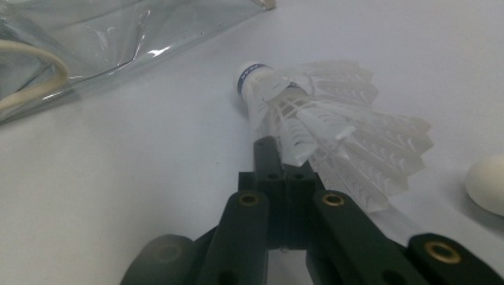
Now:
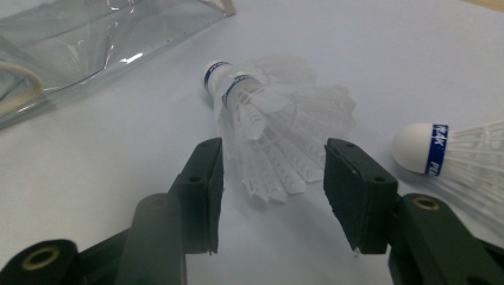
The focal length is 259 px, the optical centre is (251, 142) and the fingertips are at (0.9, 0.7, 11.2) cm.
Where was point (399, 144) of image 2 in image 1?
[481, 178]
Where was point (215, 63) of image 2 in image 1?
[253, 64]
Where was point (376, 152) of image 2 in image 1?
[439, 183]
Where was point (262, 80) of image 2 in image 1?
[308, 91]
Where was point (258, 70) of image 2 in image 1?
[305, 79]
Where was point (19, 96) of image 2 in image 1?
[44, 83]
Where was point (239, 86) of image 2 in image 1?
[283, 94]
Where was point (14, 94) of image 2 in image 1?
[39, 80]
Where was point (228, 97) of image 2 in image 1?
[267, 106]
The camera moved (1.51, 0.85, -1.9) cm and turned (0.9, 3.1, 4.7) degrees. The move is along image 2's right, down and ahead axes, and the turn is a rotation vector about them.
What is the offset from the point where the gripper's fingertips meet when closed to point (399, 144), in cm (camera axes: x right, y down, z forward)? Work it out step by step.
Match in image 1: (481, 178)
Lens distortion: small
Corrected for the turn = (481, 178) rotated by (-0.9, -3.1, -4.7) degrees = (460, 163)
Shift in x = 460 - 399 = 61 px
Pixels from centre = 460 - 251 = 209 px
Depth = (focal length · move right - pixels from centre · move ahead) / shift = (259 · 1.51 - 209 · (-1.9)) / 61 = (391.09 - (-397.1)) / 61 = 788.19 / 61 = 12.9 cm
Right of the camera = (x - centre x) · depth / focal length = (399 - 251) · 12.9 / 259 = 7.4 cm
Down from the camera = (y - centre y) · depth / focal length = (144 - 142) · 12.9 / 259 = 0.1 cm
From the fingertips = (right, down, depth) - fingertips = (7.4, 0.1, 12.9) - (0.9, 0.7, 11.2) = (6.5, -0.6, 1.7) cm
If I closed now, would that point be between the fingertips? no
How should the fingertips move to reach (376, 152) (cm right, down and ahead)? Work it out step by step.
Match in image 1: (439, 183)
Lens distortion: small
Corrected for the turn = (439, 183) rotated by (-0.9, -3.1, -4.7) degrees = (422, 171)
Shift in x = 422 - 376 = 46 px
Pixels from centre = 422 - 251 = 171 px
Depth = (focal length · move right - pixels from centre · move ahead) / shift = (259 · 1.51 - 171 · (-1.9)) / 46 = (391.09 - (-324.9)) / 46 = 715.99 / 46 = 15.6 cm
Right of the camera = (x - centre x) · depth / focal length = (376 - 251) · 15.6 / 259 = 7.5 cm
Down from the camera = (y - centre y) · depth / focal length = (152 - 142) · 15.6 / 259 = 0.6 cm
From the fingertips = (right, down, depth) - fingertips = (7.5, 0.6, 15.6) - (0.9, 0.7, 11.2) = (6.6, -0.1, 4.4) cm
If I closed now, would that point be between the fingertips? no
